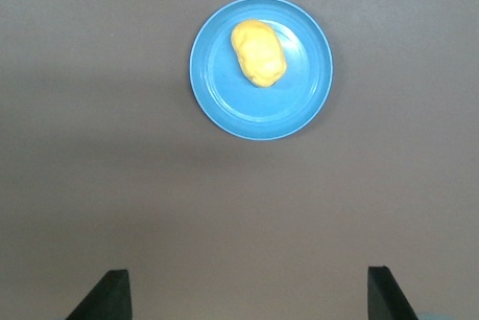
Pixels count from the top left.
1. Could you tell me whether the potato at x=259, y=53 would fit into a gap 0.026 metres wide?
no
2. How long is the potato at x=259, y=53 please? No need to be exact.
about 0.09 metres
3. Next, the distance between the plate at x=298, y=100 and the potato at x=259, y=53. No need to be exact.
about 0.10 metres
